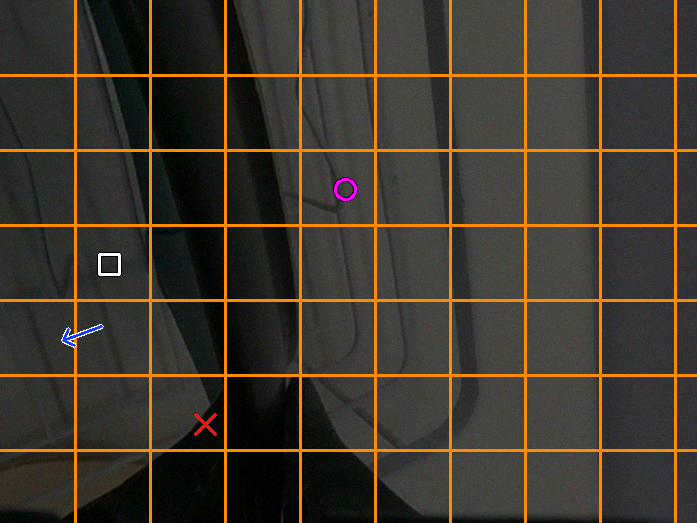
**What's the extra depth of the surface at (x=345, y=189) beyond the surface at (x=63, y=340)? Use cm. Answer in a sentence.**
Depth difference is 6.3cm.

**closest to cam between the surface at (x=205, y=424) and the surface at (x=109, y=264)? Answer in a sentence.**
The surface at (x=205, y=424) sits closer.

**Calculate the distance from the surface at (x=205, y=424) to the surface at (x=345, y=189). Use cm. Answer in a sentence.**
I get 24.9cm.

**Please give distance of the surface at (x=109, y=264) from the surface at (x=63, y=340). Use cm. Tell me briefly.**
Best guess: 3.8cm.

